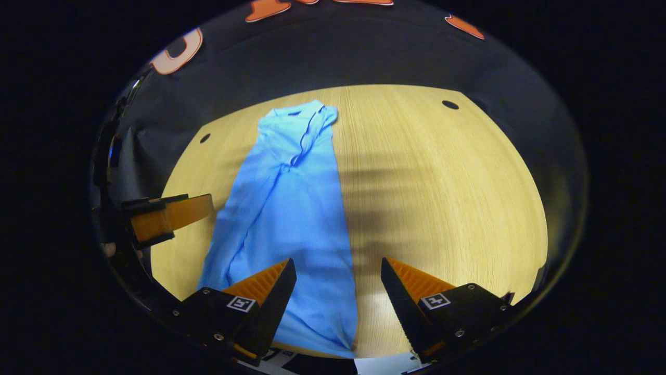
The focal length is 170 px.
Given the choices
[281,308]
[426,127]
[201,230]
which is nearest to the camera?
[281,308]

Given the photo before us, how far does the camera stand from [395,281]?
0.10 m

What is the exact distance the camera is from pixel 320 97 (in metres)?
0.43

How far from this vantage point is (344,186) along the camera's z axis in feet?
0.83

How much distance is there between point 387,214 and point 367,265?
82mm

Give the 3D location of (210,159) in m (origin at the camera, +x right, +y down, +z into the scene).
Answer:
(-0.356, -0.106, 0.373)

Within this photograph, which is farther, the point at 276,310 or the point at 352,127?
the point at 352,127

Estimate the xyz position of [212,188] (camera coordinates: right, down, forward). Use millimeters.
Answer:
(-276, -8, 305)

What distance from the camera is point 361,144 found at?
0.965 ft

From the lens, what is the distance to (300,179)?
26.7cm

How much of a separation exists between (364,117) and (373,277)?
352 mm

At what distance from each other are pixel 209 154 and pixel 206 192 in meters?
0.18

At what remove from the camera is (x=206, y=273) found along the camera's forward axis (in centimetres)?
18.9

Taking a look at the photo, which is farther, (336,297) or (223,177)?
(223,177)

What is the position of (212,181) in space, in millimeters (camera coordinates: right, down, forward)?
(-292, -28, 319)

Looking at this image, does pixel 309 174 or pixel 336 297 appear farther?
pixel 309 174

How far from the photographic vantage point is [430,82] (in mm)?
375

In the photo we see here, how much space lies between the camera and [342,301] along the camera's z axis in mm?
164

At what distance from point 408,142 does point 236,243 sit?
1.167 feet

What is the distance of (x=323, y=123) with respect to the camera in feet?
1.07

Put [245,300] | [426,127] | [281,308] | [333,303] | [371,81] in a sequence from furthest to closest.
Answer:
[371,81] > [426,127] > [333,303] > [281,308] > [245,300]

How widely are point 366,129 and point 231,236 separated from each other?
13.16 inches

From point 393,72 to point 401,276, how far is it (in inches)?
23.03
